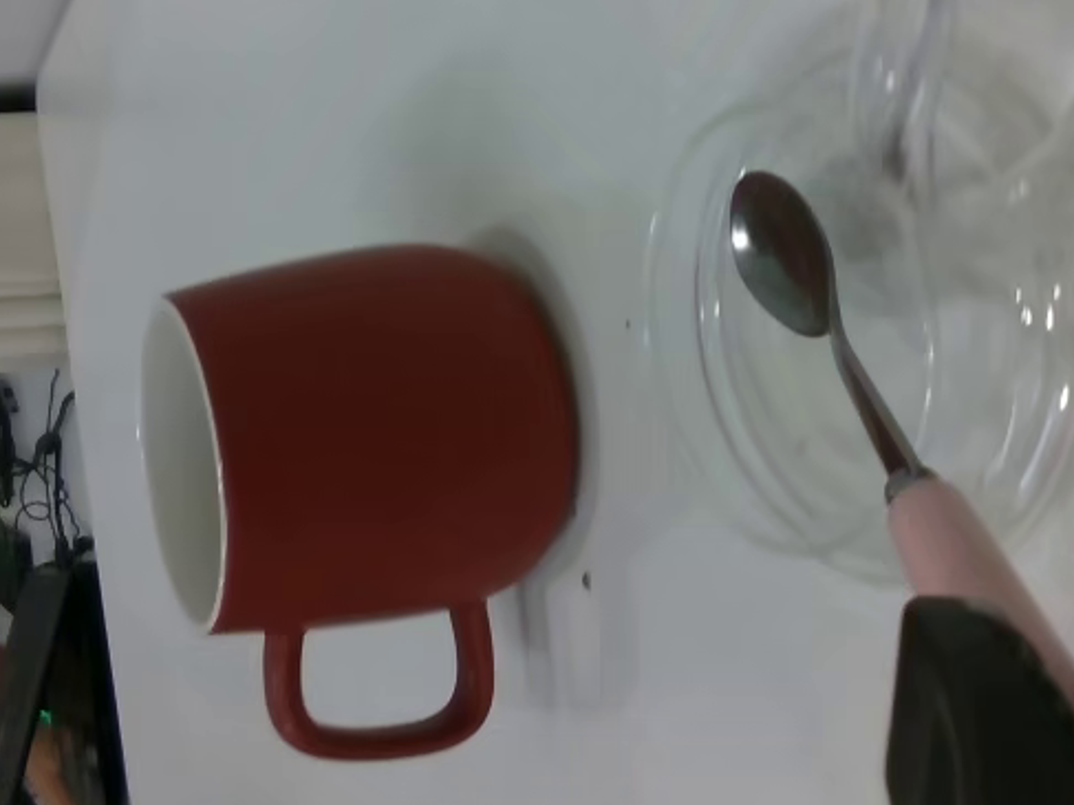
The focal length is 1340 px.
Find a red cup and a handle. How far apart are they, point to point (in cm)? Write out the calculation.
Red cup: pixel (360, 426), depth ≈ 28.9 cm
Handle: pixel (457, 720), depth ≈ 33.4 cm
Offset in the image plane ≈ 7.8 cm
Depth offset = 33.4 - 28.9 = 4.5 cm
Straight-line distance = √(offset in the image plane² + depth offset²) = √(7.8² + 4.5²) = 9.0 cm
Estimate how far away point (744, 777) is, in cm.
28.2
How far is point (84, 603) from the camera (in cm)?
128.6
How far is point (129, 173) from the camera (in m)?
0.695
